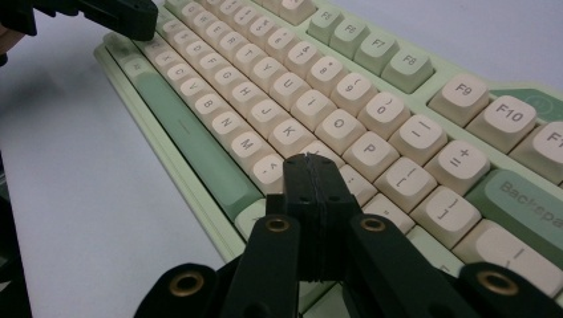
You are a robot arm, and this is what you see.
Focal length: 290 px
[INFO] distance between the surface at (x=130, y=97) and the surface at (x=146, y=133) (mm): 34
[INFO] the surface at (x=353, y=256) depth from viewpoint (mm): 64
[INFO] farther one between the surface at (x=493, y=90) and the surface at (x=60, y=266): surface at (x=60, y=266)
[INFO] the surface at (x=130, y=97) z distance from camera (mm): 182
